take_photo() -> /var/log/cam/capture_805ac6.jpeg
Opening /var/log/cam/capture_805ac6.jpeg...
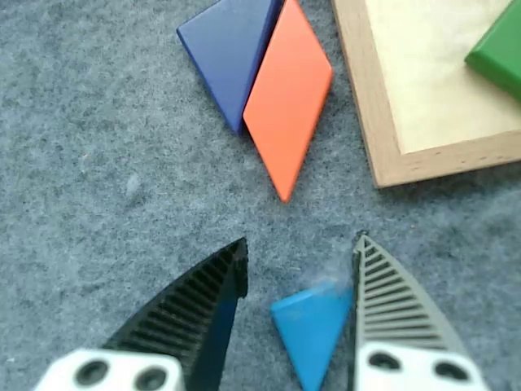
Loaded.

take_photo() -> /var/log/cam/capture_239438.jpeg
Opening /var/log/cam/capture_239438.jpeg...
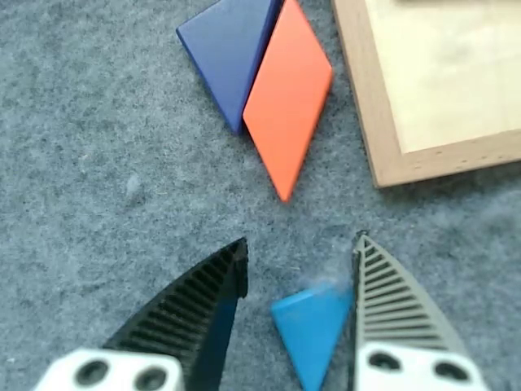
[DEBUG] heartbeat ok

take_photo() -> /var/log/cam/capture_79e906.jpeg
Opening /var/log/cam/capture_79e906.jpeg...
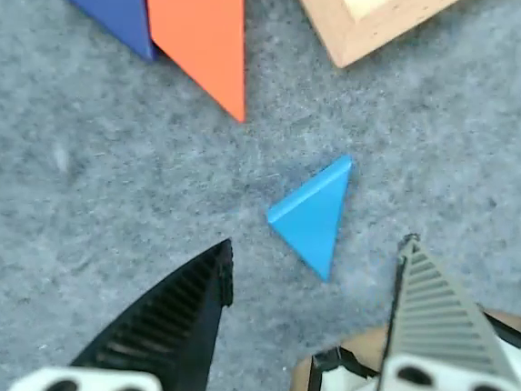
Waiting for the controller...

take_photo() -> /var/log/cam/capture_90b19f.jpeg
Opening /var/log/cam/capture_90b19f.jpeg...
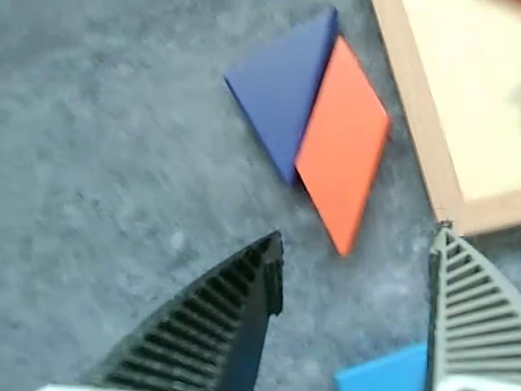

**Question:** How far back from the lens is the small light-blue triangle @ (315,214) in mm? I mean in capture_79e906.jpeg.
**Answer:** 141 mm from the camera.

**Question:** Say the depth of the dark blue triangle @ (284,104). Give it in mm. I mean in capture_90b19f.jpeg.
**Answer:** Its depth is about 170 mm.

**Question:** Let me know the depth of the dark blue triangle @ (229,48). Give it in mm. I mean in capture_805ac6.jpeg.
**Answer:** I'd estimate 129 mm.

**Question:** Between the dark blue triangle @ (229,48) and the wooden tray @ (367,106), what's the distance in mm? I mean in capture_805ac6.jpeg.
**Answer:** Roughly 51 mm in a straight line.

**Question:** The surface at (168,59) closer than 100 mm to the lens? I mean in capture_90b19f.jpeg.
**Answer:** no

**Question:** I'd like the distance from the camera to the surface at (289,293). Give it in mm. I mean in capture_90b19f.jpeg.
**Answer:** Approximately 169 mm.

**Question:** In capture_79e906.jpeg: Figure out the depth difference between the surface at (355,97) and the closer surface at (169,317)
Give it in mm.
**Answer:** The gap is 38 mm.

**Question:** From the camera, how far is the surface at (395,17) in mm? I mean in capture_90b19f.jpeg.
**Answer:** I'd say 167 mm.

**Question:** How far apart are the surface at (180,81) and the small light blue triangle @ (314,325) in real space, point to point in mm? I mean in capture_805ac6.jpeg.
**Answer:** Somewhere around 101 mm.

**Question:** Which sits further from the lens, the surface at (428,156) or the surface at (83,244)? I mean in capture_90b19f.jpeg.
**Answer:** The surface at (83,244), by depth.

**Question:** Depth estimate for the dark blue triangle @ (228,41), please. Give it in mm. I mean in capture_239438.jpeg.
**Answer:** Looks like 129 mm.

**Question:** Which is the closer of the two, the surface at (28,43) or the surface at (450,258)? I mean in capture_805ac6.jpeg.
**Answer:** The surface at (450,258) sits closer.

